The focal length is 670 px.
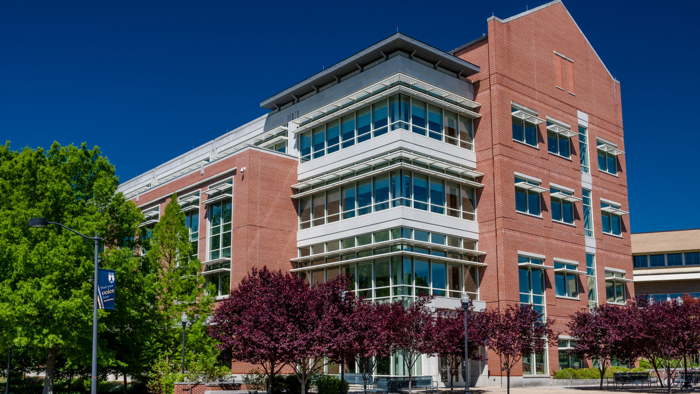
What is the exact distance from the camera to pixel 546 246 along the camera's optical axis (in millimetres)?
42165

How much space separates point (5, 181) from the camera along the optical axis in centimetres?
3142

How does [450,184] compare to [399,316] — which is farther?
[450,184]

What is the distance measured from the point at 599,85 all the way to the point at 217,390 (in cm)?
3767

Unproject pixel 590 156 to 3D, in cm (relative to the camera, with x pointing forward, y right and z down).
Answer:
(4818, 1715, -285)

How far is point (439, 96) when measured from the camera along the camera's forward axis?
40.0 m

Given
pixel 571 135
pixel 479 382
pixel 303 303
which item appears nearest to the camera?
pixel 303 303

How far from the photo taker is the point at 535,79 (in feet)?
146

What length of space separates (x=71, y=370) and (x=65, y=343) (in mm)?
9952

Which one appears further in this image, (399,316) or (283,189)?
(283,189)

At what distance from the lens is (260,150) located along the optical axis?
1626 inches

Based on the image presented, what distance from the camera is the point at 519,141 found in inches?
1652

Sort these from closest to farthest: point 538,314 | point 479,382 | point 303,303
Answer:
point 303,303 < point 538,314 < point 479,382

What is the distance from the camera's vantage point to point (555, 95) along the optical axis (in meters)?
46.2

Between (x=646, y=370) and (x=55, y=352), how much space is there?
119 ft

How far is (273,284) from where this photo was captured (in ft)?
83.7

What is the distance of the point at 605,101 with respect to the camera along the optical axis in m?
50.9

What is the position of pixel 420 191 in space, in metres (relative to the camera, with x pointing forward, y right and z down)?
(38.13, 4.00, -0.29)

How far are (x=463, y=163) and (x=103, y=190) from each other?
68.3 feet

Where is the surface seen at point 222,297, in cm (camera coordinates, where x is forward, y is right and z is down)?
(4089, -785, 619)

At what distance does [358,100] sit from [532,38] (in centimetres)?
1322

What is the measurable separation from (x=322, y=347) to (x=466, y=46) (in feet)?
85.5

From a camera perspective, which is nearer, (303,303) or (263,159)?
(303,303)
